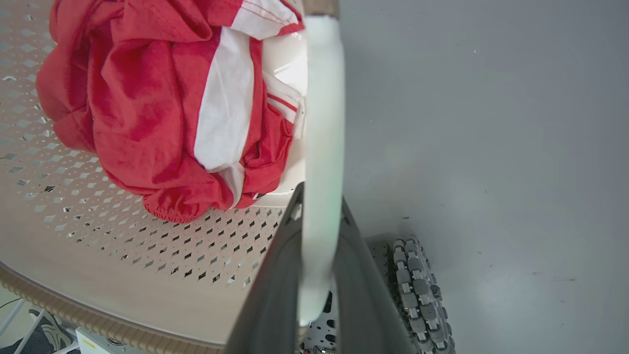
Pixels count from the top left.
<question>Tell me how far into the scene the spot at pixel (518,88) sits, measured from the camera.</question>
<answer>That's 7.6 inches.</answer>
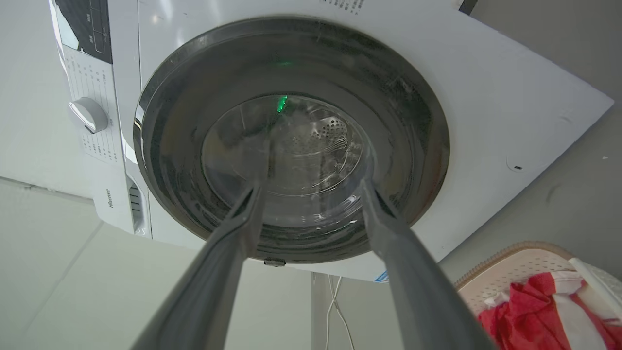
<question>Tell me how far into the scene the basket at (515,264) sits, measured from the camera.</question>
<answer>That's 14.1 inches.</answer>
